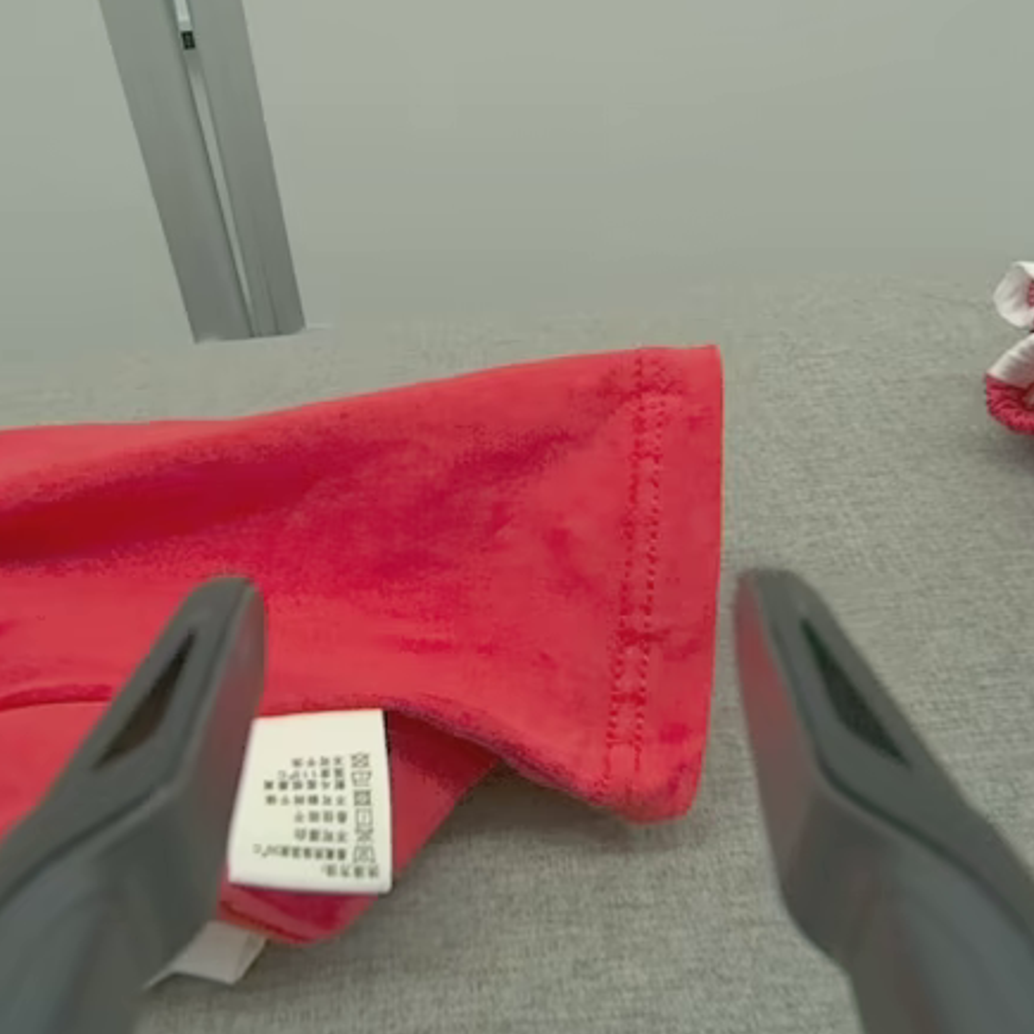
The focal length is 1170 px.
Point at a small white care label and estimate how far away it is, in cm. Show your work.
Location: (312, 814)
Opposite edges: (309, 714), (309, 890)
Size in the image = 890 - 714 = 176 px
Actual size: about 2.9 cm
Depth = focal length * actual size / size in the image = 1170 * 2.9 / 176 = 19.3 cm
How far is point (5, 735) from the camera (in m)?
0.185
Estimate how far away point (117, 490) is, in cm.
22.3
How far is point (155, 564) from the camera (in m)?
0.225
